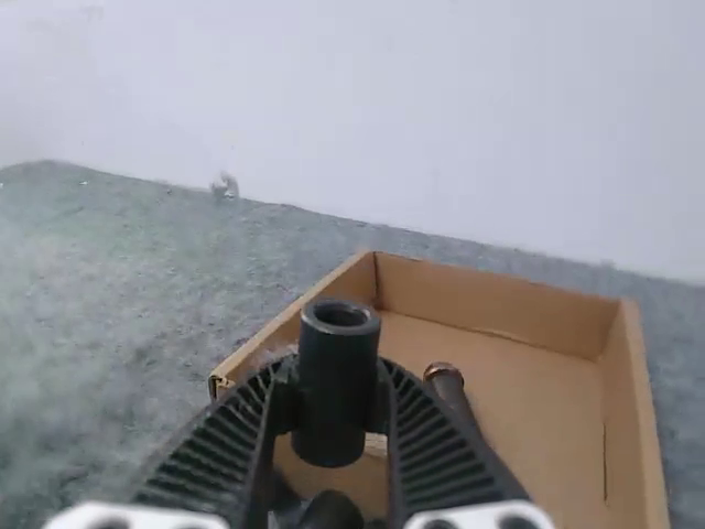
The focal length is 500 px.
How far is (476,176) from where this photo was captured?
44.9cm

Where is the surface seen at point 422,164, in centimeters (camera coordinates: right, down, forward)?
(5.6, -9.4, 46.5)

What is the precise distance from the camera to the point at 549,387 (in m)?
0.274

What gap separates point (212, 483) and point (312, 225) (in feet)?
1.363

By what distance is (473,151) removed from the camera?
0.441m

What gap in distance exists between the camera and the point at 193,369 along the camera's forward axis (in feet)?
0.891

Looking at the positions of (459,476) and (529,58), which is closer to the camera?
(459,476)

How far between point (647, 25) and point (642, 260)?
0.181 metres

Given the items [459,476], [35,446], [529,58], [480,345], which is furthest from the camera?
[529,58]

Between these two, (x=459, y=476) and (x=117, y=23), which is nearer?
(x=459, y=476)

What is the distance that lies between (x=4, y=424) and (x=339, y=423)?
0.197m

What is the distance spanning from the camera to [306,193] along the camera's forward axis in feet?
1.734

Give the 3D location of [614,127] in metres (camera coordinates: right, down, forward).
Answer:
(0.196, -0.107, 0.389)

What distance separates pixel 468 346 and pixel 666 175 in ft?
0.736

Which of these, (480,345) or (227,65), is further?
(227,65)

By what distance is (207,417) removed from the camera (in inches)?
3.84

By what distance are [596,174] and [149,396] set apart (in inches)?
14.37

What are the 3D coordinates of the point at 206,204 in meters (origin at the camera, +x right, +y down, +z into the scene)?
(-0.168, -0.065, 0.536)

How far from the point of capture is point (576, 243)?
1.424ft

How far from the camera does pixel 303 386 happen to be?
0.114 metres

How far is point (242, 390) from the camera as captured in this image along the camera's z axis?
10.8 centimetres

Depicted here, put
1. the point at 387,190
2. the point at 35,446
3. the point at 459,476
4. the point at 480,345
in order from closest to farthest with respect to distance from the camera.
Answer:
the point at 459,476 < the point at 35,446 < the point at 480,345 < the point at 387,190

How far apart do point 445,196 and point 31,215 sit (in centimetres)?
40.1
